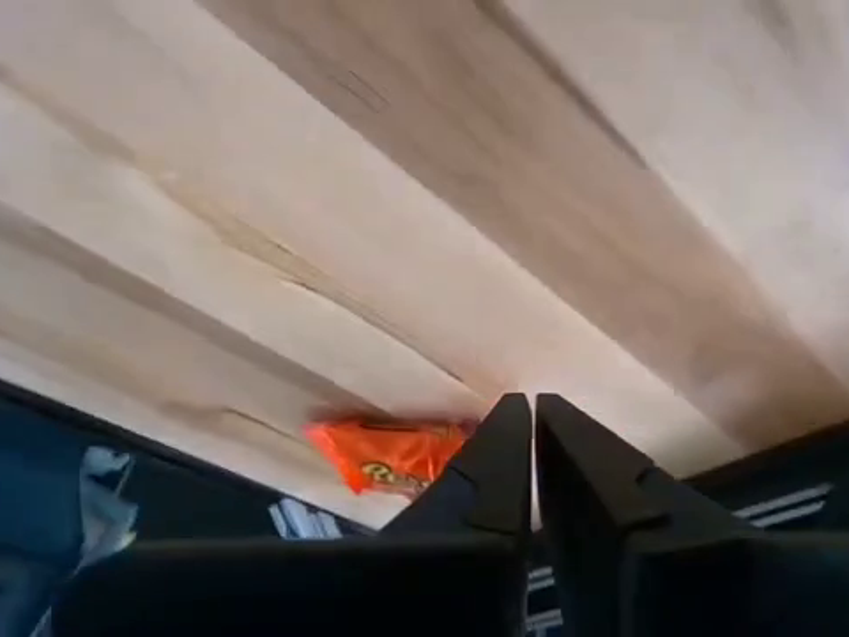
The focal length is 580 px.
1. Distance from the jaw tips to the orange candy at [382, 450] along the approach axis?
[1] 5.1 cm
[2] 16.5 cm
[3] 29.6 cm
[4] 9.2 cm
[4] 9.2 cm
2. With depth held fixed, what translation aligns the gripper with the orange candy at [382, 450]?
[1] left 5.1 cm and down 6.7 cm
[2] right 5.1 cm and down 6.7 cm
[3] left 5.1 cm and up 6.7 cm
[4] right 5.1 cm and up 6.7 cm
[1] left 5.1 cm and down 6.7 cm
